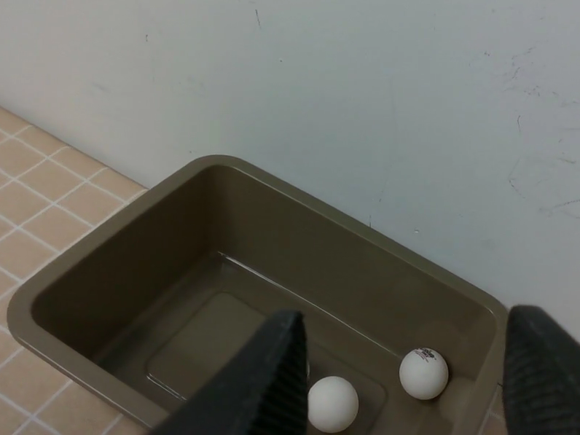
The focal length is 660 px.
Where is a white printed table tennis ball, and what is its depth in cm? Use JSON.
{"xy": [425, 371], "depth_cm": 52.7}
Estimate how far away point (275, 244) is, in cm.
58.3
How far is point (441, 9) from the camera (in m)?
0.427
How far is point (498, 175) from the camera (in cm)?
47.4
